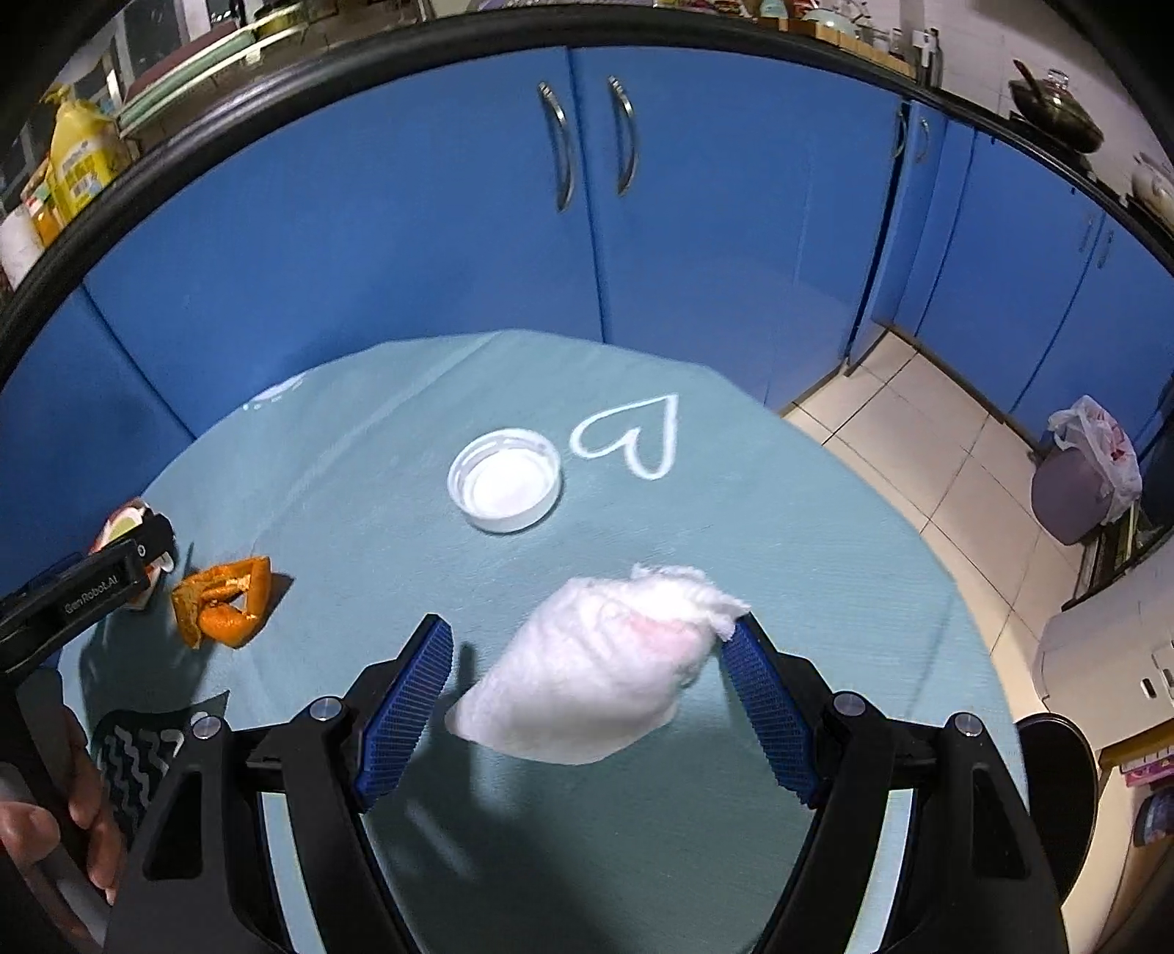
the white plastic lid width: 4.0 centimeters
the teal cloth-the white plastic lid closer to camera: the teal cloth
the crumpled white tissue distance to camera: 10.3 centimeters
